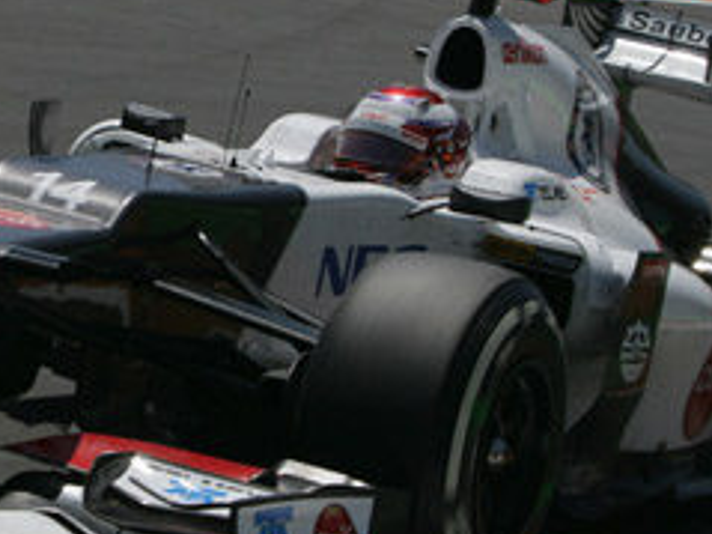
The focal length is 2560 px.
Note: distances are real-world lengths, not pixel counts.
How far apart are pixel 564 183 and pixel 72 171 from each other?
2.07 meters

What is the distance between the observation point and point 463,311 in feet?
19.4

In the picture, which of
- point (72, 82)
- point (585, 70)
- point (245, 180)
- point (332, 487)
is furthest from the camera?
point (72, 82)

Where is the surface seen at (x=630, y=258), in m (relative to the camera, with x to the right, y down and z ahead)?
(0.79, -0.03, 7.46)

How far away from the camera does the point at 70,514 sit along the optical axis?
5607mm

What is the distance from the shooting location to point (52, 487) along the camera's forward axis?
5.89 meters

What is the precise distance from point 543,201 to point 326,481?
2.15 m

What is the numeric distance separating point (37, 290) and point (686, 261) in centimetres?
382

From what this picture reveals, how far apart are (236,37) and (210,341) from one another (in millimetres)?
12315

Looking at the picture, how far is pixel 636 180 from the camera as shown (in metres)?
8.96

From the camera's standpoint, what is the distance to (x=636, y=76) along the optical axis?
9675 millimetres

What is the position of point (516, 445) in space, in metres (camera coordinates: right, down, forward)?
(0.40, 0.45, 6.43)

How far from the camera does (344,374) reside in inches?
231

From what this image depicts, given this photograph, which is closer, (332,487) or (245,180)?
(332,487)

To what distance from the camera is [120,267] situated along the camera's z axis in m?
6.16

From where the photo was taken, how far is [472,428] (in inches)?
236

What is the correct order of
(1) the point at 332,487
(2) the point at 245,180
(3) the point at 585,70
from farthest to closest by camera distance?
(3) the point at 585,70
(2) the point at 245,180
(1) the point at 332,487

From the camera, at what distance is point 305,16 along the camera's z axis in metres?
20.7

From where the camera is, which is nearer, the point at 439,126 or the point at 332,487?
the point at 332,487

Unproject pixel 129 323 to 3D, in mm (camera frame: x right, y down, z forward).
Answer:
(-559, 140, 6296)

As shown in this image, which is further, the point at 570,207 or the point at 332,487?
the point at 570,207

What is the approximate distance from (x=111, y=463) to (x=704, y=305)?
2.92 m

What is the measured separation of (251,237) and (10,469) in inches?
42.6
